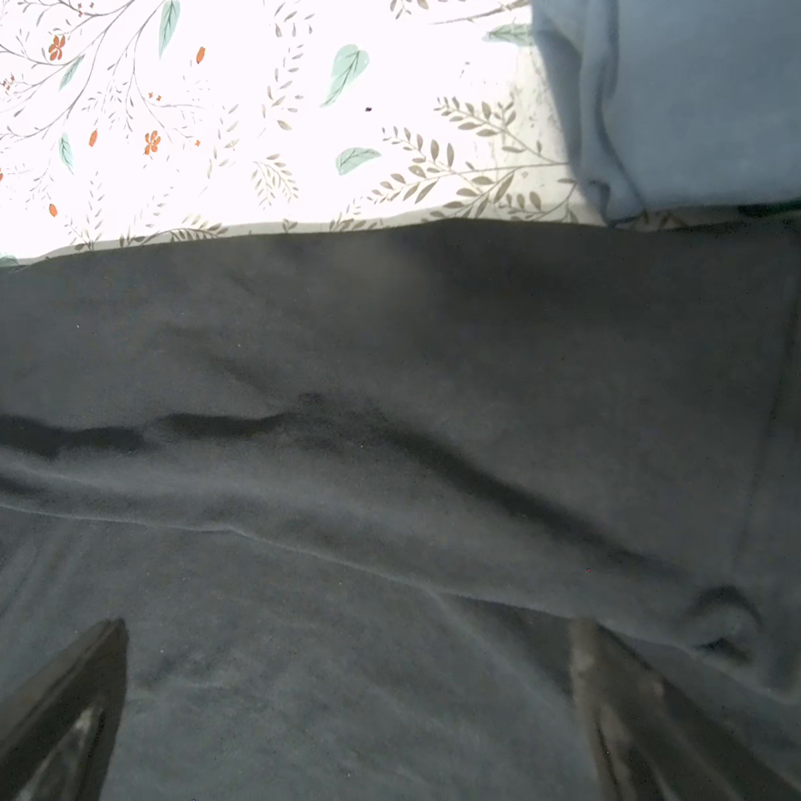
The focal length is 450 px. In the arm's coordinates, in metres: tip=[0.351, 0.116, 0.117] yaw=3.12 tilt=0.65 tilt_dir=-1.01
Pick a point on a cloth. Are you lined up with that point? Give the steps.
Cloth: pixel (352, 454)
Where the gripper would land if lowered vertically: (428, 543)
Gap right in the picture ≈ -0.031 m
Gap up in the picture ≈ 0.030 m
Picture right, in the arm's axes = (cos(yaw), sin(yaw)) = (cos(3.12), sin(3.12)) = (-1.000, 0.022)
Picture up, in the arm's axes = (-sin(yaw), cos(yaw)) = (-0.022, -1.000)
Move = gap right * picture right + gap up * picture up = -0.031 * (-1.000, 0.022) + 0.030 * (-0.022, -1.000) = (0.030, -0.031) m
Target = tip + move = (0.351, 0.116) + (0.030, -0.031) = (0.381, 0.085) m
Distance to move = sqrt(0.030^2 + (-0.031)^2) = 0.043 m
Lined up (within 0.02 m)? 0.043 >= 0.02, so no
